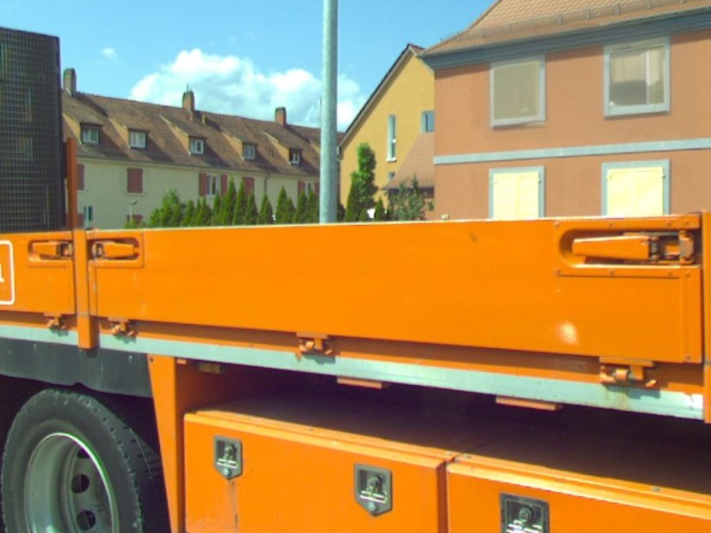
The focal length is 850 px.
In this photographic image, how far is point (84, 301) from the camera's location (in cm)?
296

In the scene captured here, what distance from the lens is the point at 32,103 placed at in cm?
688

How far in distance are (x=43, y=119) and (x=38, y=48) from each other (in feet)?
1.88

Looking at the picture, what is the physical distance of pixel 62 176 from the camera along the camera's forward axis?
23.4 ft

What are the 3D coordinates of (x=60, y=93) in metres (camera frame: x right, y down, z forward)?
(-2.51, -1.42, 6.99)

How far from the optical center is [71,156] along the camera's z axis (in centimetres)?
709

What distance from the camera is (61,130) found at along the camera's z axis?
717cm

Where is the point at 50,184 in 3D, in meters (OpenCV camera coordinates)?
(-2.60, -0.68, 7.02)

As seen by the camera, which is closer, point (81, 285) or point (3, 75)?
point (81, 285)

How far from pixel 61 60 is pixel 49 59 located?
0.21 m

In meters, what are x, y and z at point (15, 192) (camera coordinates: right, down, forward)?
(-2.78, -0.58, 6.75)

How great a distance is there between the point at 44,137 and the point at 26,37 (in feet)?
2.65

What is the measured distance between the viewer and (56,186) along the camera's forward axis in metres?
7.07

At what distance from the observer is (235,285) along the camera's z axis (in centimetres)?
253

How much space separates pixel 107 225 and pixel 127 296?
253 millimetres

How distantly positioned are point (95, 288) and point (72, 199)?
447cm

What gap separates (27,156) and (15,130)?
0.78 ft

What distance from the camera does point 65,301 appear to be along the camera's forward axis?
3041mm

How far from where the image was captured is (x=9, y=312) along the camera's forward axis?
10.9ft
